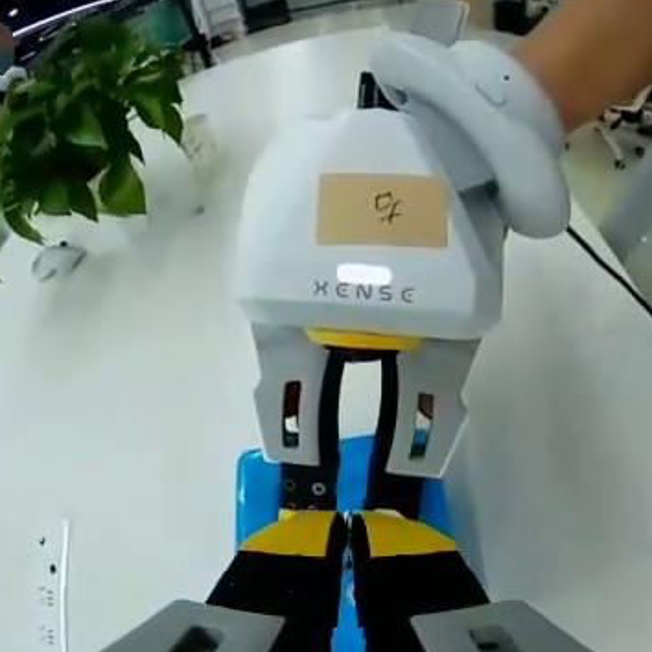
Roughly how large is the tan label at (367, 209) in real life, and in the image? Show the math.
True span ≈ 2.6 cm
Edge pixels: (319, 208), (446, 212)
Span in pixels = sqrt((446 - 319)^2 + (212 - 208)^2) = 127 px
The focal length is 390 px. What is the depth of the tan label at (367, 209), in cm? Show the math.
Depth = focal length * true span / span in pixels = 390 * 2.6 / 127 = 8.0 cm
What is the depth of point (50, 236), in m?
0.467
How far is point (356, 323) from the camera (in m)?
0.080
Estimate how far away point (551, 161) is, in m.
0.071
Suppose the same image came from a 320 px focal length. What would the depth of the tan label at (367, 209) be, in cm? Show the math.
Depth = focal length * true span / span in pixels = 320 * 2.6 / 127 = 6.6 cm
